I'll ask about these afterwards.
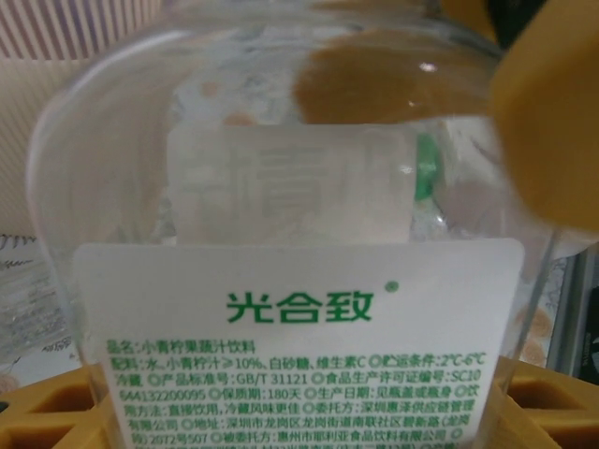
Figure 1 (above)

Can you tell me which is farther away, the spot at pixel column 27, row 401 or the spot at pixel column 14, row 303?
the spot at pixel column 14, row 303
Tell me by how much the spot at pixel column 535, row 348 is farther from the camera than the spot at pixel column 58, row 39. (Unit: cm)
approximately 21.2 centimetres
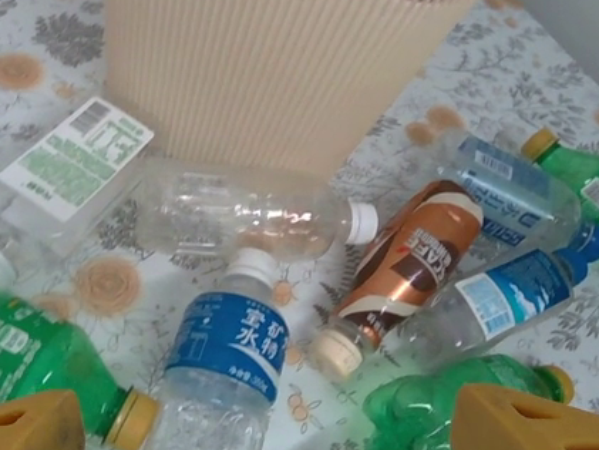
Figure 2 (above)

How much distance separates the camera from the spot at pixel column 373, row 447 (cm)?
approximately 33.2 centimetres
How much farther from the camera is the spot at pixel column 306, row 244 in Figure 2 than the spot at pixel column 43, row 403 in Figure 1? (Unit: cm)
30.5 centimetres
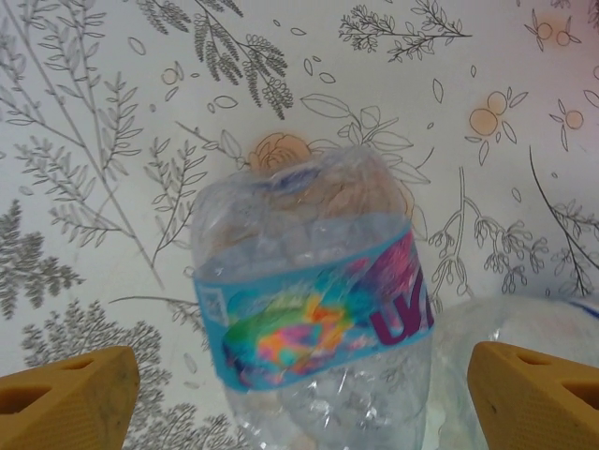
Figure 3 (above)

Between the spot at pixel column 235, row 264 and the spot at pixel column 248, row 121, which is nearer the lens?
the spot at pixel column 235, row 264
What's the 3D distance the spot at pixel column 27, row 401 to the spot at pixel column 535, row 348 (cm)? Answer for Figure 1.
approximately 45.2 centimetres
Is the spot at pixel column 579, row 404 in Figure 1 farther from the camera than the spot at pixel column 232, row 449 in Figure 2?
no
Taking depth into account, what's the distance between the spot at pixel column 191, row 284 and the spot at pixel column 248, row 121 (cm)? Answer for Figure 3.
approximately 7.1 centimetres
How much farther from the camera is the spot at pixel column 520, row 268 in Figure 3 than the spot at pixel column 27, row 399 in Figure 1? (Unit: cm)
10.0 centimetres
